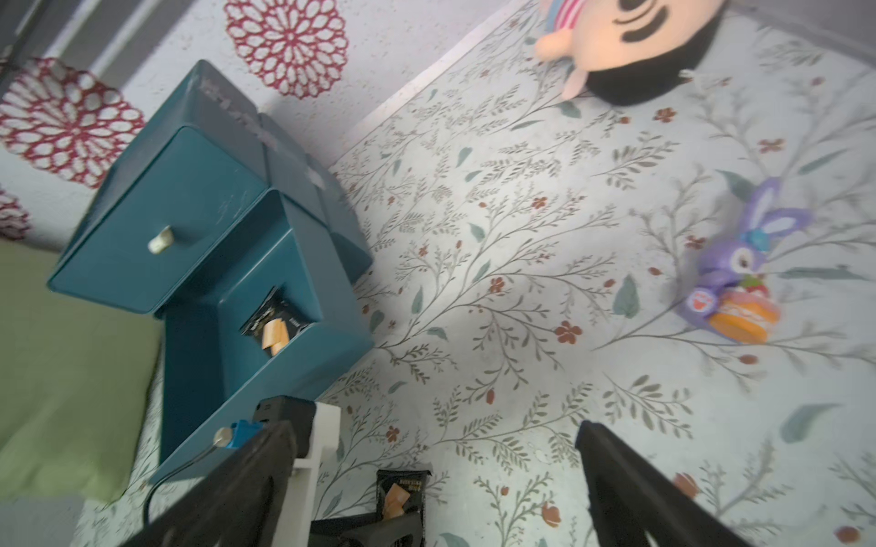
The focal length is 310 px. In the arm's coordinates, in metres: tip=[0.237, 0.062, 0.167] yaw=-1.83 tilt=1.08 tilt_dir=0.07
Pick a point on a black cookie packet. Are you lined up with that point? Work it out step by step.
Black cookie packet: at (275, 308)
Spot straight below the gripper: (558, 452)
Offset right in the image ≈ -0.229 m
Offset up in the image ≈ 0.116 m
Image right, in the arm's axes = (cos(yaw), sin(yaw)) = (cos(-1.83), sin(-1.83)) = (-0.256, -0.967)
Image up, in the arm's axes = (-sin(yaw), cos(yaw)) = (0.967, -0.256)
Move = offset right × image right + offset up × image up = -0.229 × (-0.256, -0.967) + 0.116 × (0.967, -0.256) = (0.171, 0.192) m
Target = tip + move = (0.237, 0.062) + (0.171, 0.192) = (0.408, 0.254) m
Distance to move = √(0.171² + 0.192²) = 0.257 m
Lined up (within 0.02 m)? 0.257 ≥ 0.02, so no
